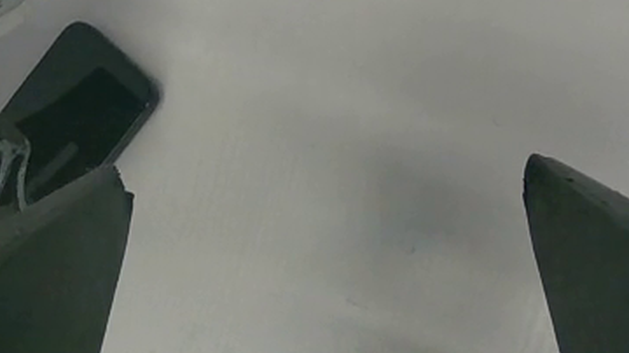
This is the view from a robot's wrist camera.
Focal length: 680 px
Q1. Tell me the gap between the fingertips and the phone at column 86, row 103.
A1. Approximately 9.8 inches.

